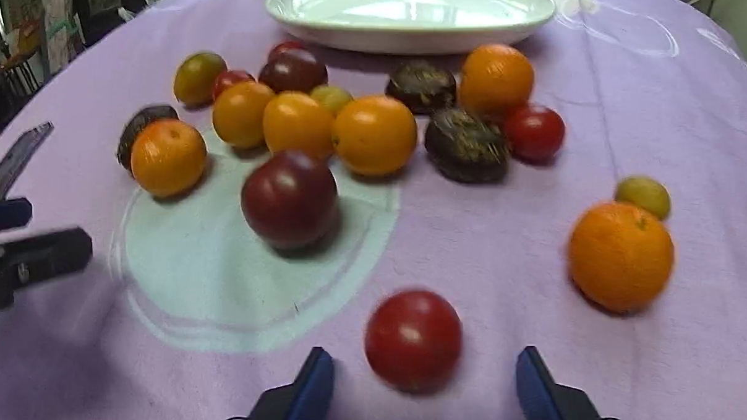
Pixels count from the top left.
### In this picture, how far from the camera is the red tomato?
0.105 metres

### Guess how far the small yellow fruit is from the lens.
0.150 metres

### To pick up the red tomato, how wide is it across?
0.030 metres

